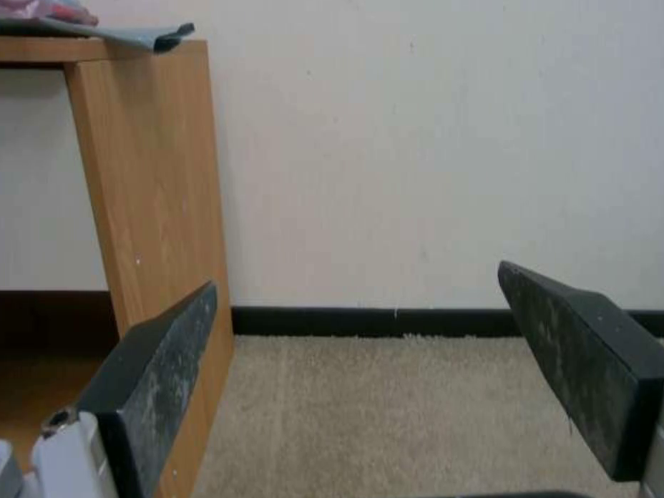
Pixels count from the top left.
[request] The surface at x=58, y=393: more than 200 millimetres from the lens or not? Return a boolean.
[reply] true
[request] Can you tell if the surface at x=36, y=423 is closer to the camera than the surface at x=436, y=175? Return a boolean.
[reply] true
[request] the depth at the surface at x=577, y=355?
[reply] 86 millimetres
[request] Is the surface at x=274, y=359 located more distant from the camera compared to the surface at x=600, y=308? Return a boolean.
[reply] true
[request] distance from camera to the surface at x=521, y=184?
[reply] 647 millimetres
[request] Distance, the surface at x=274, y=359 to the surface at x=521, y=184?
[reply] 537 millimetres
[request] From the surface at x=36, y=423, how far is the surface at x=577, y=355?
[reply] 643 millimetres
